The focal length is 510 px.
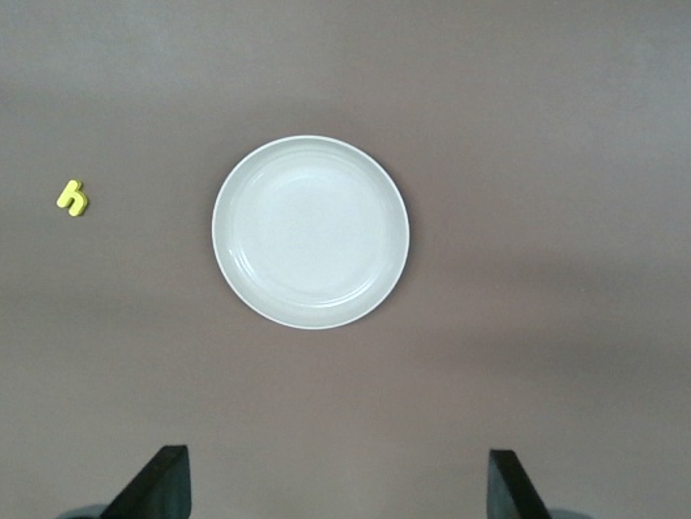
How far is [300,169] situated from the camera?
20.51 inches

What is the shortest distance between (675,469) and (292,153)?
582 mm

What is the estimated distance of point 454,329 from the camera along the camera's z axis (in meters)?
0.558

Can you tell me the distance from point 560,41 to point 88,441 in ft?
2.250

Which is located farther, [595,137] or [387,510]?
[387,510]

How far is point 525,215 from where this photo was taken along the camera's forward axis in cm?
52.3

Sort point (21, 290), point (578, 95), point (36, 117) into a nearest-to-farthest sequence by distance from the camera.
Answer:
point (578, 95) → point (36, 117) → point (21, 290)

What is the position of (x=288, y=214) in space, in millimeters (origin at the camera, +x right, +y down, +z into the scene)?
(-58, -47, 535)

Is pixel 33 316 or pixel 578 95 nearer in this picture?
pixel 578 95

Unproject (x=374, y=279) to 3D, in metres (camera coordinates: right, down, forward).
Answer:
(0.031, 0.022, 0.539)

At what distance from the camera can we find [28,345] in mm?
596

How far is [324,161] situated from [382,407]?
0.941 feet

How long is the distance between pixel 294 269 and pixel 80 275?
23.5 cm

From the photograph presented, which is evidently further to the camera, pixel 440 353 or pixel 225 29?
pixel 440 353

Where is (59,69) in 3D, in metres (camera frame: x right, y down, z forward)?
(-0.280, -0.187, 0.520)

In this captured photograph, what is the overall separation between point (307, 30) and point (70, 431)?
0.531 meters

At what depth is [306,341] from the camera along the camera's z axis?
1.880 ft

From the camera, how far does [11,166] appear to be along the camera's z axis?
547 mm

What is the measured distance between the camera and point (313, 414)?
0.595 m

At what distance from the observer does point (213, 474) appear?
2.047 feet

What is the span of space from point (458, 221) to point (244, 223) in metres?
0.223

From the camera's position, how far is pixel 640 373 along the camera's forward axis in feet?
1.821

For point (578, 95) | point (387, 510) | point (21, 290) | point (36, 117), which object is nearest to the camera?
point (578, 95)
